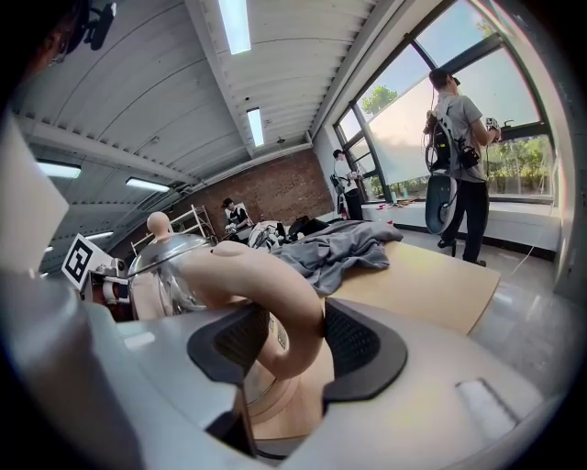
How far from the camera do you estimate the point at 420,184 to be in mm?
1639

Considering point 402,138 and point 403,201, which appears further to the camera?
point 403,201

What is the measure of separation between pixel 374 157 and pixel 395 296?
2.854m

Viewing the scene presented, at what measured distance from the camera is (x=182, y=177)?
2831mm

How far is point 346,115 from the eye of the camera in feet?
8.021

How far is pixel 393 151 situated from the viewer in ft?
6.067

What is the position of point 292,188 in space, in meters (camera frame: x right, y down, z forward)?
(-0.124, -1.288, 4.006)

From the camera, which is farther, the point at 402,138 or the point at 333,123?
the point at 333,123

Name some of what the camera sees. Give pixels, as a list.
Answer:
- curved handle (274, 312)

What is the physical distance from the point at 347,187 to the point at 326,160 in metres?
1.474

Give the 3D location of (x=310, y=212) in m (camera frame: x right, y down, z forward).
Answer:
(0.433, -0.594, 4.179)

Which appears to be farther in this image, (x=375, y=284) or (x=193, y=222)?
(x=193, y=222)

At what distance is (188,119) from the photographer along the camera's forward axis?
1463 millimetres

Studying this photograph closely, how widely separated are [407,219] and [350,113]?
244.0 centimetres

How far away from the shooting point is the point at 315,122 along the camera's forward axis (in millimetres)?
2993

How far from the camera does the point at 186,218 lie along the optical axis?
10.833 feet

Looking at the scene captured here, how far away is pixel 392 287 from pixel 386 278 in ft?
0.097

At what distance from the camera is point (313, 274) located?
33.9 centimetres
